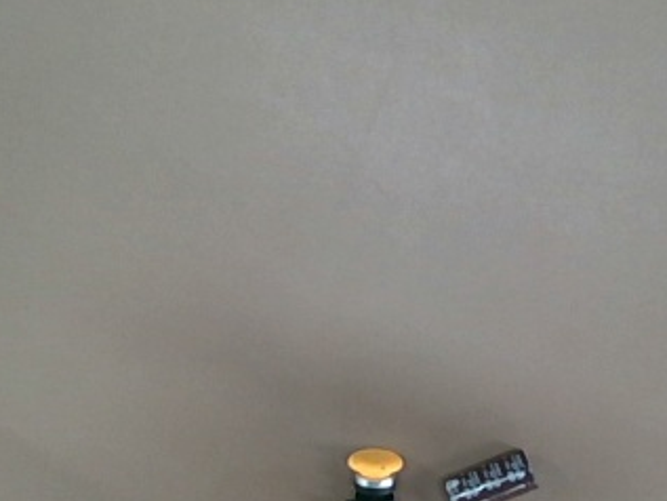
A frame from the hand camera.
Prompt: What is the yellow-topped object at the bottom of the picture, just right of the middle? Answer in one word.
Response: Button

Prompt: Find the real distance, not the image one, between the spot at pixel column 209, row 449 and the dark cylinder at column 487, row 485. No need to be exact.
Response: Around 0.20 m

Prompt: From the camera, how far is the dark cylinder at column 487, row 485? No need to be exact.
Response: Around 0.56 m

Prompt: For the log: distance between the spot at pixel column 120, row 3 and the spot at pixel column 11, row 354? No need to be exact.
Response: Around 0.27 m

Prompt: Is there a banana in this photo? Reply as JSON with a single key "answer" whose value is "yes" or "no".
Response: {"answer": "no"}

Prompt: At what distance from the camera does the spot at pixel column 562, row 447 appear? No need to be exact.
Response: Around 0.58 m

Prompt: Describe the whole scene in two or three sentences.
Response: Most of the picture is a plain, grey-brown surface with nothing on it. At the bottom edge there is a part with a rounded yellow top, a silvery collar and a black base, and to its right lies a dark cylinder with pale markings. Both objects are partly cut off by the edge of the picture.

